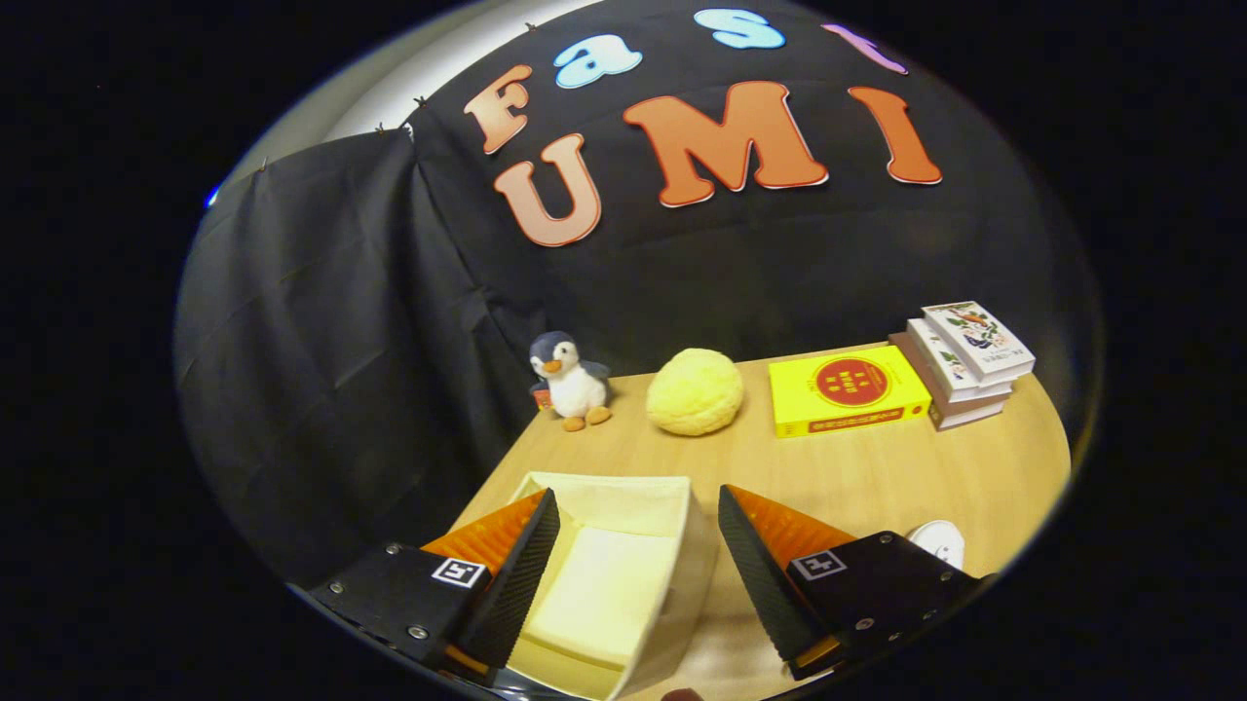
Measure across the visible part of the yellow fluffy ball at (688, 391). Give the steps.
Actual size ≈ 14.9 cm
Endpoints: (648, 391), (742, 391)
Size in the image = 742 − 648 = 94 px
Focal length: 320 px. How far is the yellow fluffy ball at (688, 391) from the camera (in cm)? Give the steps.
Depth = focal length × actual size ÷ size in the image = 320 × 14.9 ÷ 94 = 50.7 cm
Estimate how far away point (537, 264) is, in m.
0.82
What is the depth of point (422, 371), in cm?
84.7
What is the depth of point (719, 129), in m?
0.45
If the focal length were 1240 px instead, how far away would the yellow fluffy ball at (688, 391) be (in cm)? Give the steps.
Depth = focal length × actual size ÷ size in the image = 1240 × 14.9 ÷ 94 = 196.6 cm
